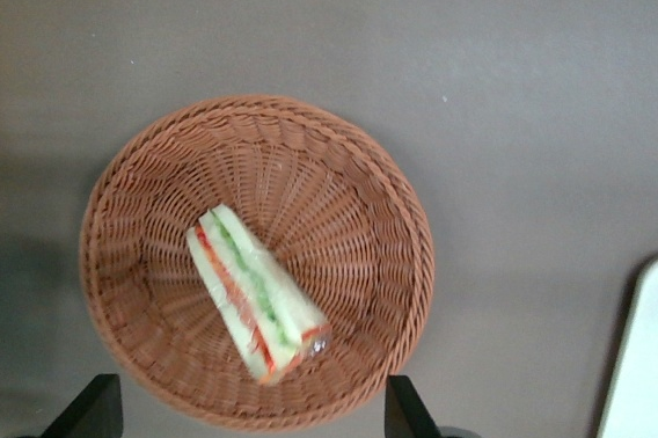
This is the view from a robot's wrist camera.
For the fingertips to be even with the sandwich at x=257, y=292, the arm must advance 17.0 cm.
